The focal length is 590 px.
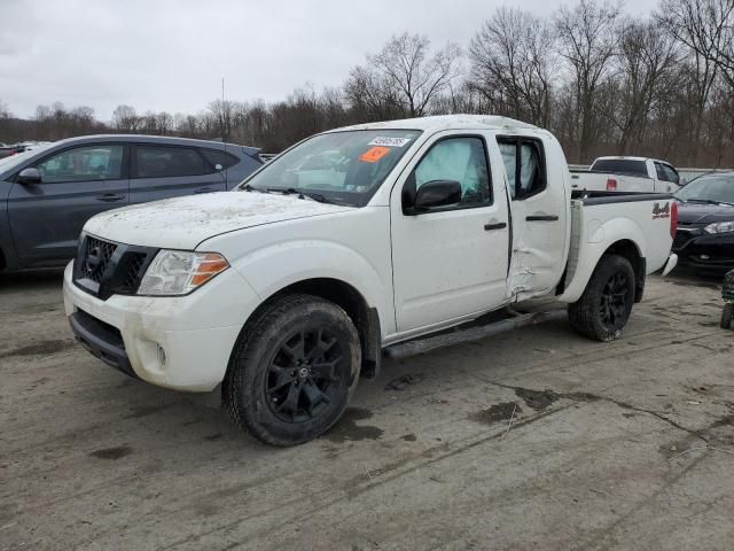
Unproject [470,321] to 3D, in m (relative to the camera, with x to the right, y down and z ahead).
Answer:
(0.83, 0.37, 4.77)

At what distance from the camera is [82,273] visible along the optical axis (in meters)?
3.57

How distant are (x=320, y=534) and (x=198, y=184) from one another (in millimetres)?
5877

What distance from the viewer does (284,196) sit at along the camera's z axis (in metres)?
3.84

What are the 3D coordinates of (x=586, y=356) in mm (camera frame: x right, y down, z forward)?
(1866, 687, 5047)

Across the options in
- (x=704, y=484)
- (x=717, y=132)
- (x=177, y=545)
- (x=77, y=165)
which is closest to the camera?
(x=177, y=545)

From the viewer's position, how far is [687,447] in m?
3.41

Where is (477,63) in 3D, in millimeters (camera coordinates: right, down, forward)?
(8631, -16502, 46312)

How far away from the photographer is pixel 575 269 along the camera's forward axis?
4969 mm

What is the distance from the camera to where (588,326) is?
209 inches

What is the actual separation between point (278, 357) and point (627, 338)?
151 inches

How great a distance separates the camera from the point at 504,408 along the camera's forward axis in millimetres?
3926

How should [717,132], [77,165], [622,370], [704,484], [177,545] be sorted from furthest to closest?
[717,132] → [77,165] → [622,370] → [704,484] → [177,545]

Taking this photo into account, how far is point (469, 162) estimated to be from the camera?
4.24 meters

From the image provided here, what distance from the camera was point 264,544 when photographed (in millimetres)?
2508

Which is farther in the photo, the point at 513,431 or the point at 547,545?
the point at 513,431

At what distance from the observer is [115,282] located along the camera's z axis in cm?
311

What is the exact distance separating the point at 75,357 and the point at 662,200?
5439mm

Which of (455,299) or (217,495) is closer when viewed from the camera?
(217,495)

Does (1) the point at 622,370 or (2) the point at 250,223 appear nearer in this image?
(2) the point at 250,223

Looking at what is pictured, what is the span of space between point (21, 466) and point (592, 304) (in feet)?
14.5

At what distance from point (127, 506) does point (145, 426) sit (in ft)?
2.83

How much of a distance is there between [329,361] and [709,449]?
2225 mm
